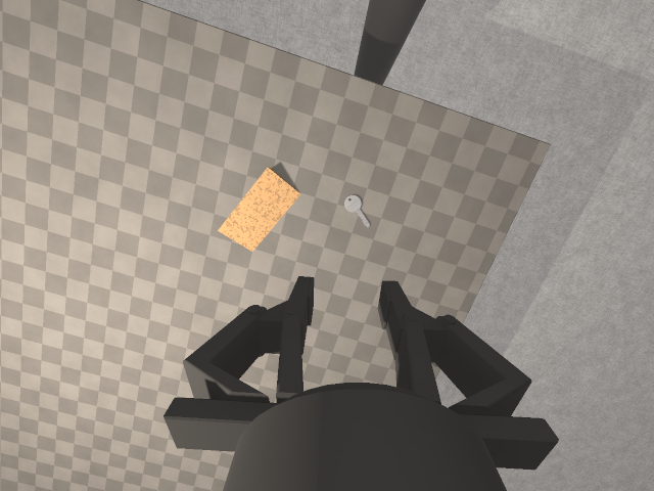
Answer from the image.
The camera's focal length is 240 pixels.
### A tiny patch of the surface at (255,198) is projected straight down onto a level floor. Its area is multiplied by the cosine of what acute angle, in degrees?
~21 degrees

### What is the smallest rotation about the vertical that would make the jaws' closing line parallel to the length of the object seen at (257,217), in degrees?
~51 degrees

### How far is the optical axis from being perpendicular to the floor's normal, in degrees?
~77 degrees

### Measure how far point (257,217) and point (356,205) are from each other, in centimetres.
~15.0 centimetres

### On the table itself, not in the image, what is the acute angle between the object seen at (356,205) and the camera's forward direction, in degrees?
~47 degrees

